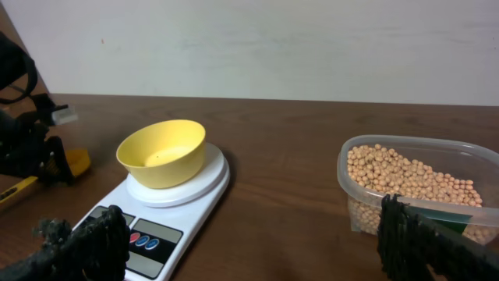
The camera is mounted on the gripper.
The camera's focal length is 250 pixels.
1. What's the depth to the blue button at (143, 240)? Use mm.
279 mm
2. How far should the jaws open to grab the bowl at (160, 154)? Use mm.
99 mm
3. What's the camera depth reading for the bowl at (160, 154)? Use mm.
379 mm
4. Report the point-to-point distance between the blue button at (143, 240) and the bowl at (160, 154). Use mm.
134 mm
